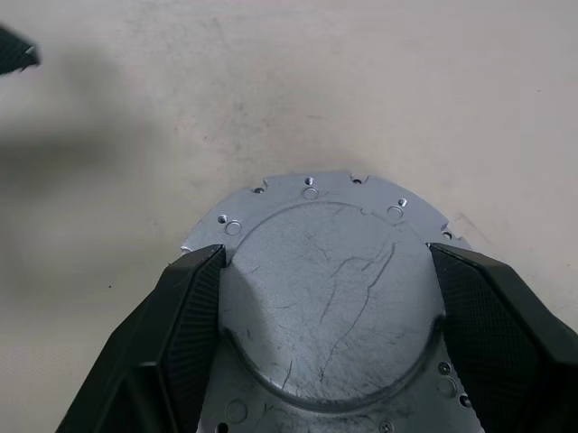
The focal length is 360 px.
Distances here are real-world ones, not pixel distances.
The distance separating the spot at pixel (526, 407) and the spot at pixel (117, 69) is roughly 0.20 m.
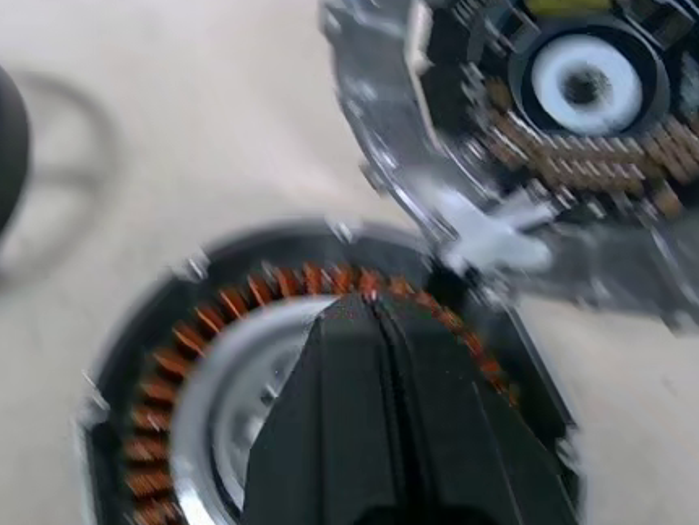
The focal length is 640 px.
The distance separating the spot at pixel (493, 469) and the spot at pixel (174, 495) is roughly 0.07 m.
